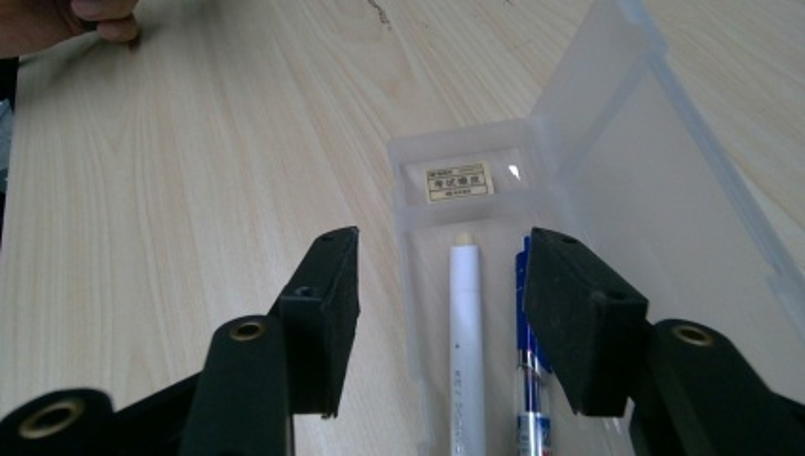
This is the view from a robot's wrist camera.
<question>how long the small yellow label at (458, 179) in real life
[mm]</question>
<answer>around 30 mm</answer>
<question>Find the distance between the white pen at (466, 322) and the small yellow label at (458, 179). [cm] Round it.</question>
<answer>around 8 cm</answer>
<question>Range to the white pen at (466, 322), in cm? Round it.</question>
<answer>around 17 cm</answer>
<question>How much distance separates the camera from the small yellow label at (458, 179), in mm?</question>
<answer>around 215 mm</answer>
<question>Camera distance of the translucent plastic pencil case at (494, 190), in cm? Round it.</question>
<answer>around 21 cm</answer>
